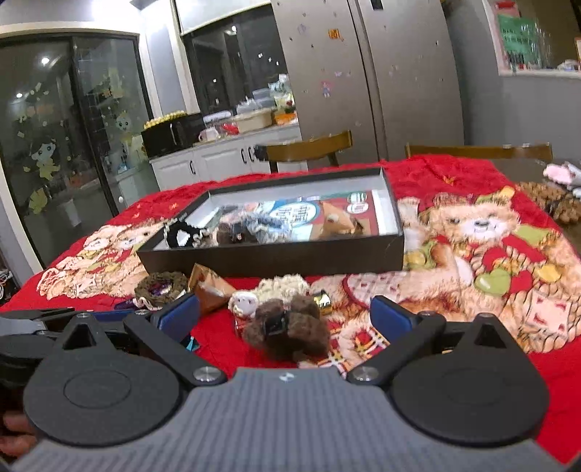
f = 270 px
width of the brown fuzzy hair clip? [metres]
About 0.058 m

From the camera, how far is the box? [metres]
About 0.413 m

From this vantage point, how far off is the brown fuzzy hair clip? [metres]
About 0.165 m

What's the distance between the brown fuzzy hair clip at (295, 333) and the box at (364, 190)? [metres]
About 0.303 m

